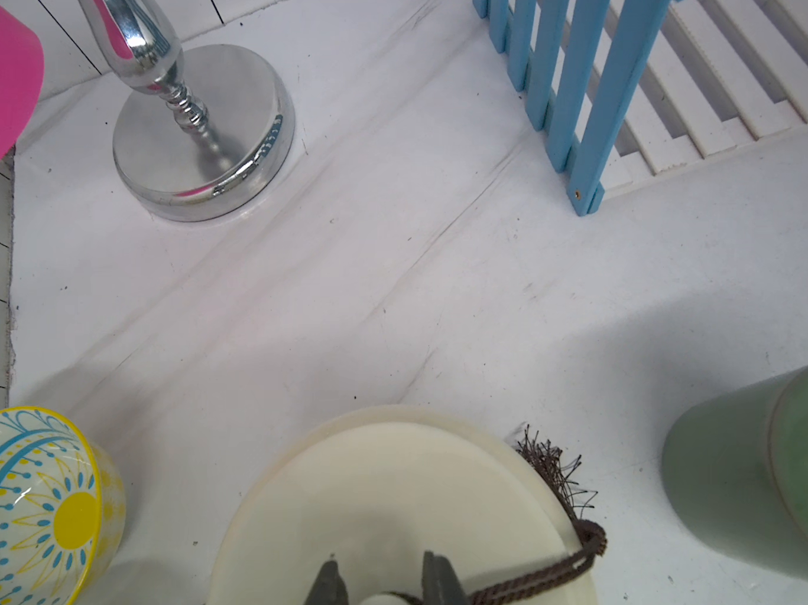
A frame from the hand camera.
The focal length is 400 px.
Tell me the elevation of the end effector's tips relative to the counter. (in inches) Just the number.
5.4
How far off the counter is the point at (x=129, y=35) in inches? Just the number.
3.6
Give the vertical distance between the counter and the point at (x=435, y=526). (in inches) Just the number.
4.7
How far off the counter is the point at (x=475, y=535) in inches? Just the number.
4.8
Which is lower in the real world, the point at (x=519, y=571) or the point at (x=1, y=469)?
point at (x=1, y=469)
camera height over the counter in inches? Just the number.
9.6
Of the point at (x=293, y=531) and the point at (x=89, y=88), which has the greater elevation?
point at (x=293, y=531)
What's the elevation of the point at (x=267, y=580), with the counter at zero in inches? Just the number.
4.9
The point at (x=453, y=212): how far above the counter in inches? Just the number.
0.0
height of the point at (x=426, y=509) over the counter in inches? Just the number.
4.7
